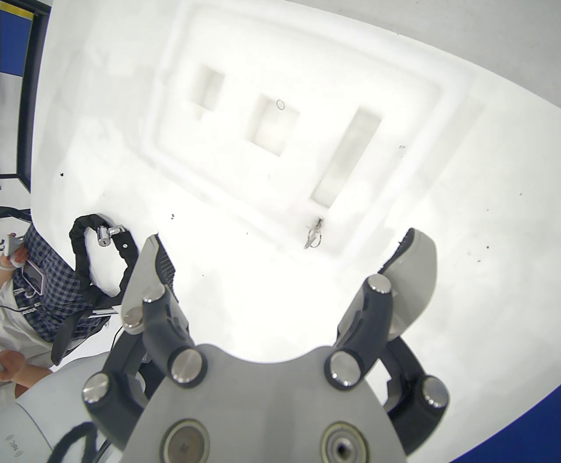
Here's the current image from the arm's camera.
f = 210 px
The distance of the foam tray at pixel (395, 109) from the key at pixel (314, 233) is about 13.6 centimetres.
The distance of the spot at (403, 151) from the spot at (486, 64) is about 9.6 centimetres.
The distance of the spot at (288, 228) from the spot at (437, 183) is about 16.0 centimetres.
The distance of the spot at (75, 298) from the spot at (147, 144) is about 66.3 centimetres.
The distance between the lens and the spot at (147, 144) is 27.2 centimetres.
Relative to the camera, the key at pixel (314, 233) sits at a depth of 22.3 centimetres.
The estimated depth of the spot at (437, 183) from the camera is 20.3 centimetres.
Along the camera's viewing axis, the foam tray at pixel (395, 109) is 17.6 centimetres out.
